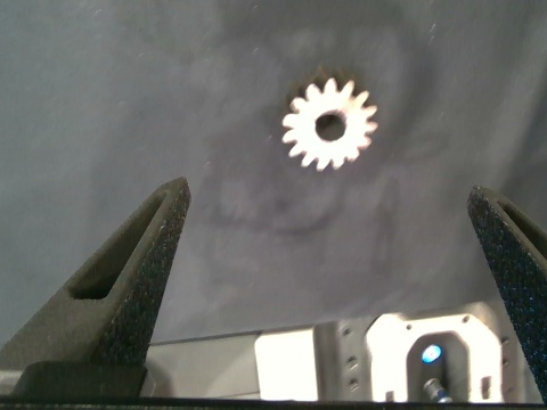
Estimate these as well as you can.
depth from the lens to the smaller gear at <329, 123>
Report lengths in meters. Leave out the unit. 0.166
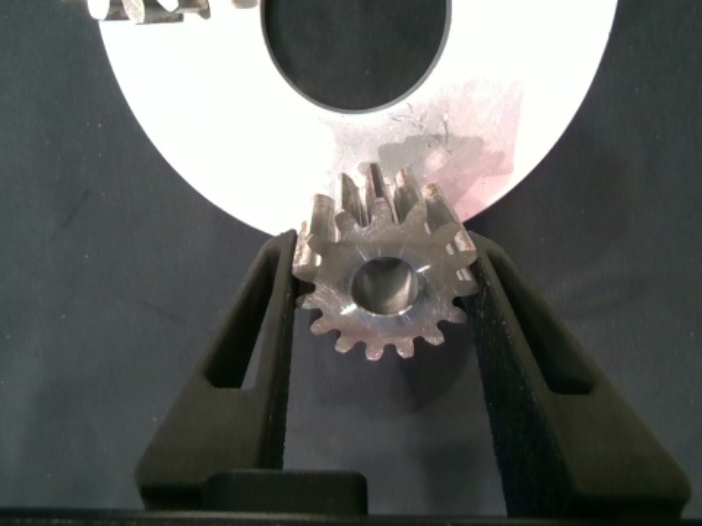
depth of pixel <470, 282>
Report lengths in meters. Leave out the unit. 0.104
